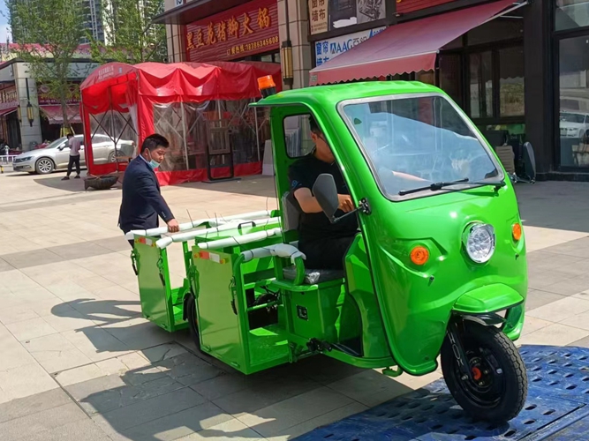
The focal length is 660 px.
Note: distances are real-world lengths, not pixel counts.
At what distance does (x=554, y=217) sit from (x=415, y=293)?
6746 millimetres

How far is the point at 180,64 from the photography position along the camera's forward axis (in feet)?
57.3

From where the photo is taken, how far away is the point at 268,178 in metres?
18.3

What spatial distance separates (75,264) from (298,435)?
591 cm

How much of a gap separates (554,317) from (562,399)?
70.5 inches

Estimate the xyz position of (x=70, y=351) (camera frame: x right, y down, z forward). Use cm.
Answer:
(-188, 110, 553)

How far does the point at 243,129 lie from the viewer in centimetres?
1919

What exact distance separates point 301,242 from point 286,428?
1117mm

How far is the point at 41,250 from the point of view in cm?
1009

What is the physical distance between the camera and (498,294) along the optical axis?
350 cm

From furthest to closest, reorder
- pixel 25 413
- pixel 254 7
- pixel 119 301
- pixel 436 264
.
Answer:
pixel 254 7 → pixel 119 301 → pixel 25 413 → pixel 436 264

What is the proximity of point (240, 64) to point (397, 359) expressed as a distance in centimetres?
1588

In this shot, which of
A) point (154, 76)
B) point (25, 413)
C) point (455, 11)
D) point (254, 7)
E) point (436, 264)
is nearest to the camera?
point (436, 264)

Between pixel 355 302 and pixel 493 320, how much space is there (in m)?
0.78

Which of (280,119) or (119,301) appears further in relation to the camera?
(119,301)

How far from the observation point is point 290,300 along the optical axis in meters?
4.09

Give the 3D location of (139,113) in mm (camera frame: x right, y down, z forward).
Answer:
(-3948, -2741, 16880)

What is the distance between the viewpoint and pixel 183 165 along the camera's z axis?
1860 cm

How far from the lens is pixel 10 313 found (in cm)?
672

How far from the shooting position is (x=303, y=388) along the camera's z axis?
14.5 feet

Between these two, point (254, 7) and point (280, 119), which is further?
point (254, 7)

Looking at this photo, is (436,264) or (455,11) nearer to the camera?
(436,264)

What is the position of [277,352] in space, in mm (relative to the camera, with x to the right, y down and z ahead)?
(-109, 859, 4287)
